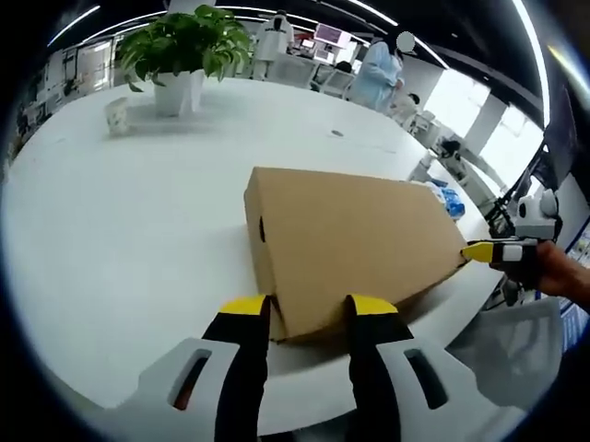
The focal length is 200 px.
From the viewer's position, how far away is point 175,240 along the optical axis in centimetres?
20.0

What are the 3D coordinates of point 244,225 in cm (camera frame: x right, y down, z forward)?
(-7.6, 1.4, 24.8)

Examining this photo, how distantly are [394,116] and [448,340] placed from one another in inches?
129.84

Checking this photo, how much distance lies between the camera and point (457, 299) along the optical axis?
0.864 ft

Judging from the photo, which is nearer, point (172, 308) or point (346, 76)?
point (172, 308)

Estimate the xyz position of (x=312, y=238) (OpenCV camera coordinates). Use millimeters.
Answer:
(7, 19, 146)

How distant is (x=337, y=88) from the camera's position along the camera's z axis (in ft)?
7.83

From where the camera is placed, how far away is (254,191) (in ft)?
0.57

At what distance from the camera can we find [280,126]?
0.48 m

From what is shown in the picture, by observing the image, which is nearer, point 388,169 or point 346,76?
point 388,169

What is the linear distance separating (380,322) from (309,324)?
0.152ft

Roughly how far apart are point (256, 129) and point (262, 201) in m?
0.35

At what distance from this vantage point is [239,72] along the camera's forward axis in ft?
8.62

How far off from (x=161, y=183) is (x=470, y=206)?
1020 millimetres

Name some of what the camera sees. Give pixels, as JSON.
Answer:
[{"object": "large white table", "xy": [111, 230]}, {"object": "potted plant", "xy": [184, 51]}]

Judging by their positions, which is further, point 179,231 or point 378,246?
point 179,231

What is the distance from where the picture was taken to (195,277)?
182 millimetres

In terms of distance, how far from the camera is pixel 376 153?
0.56 metres
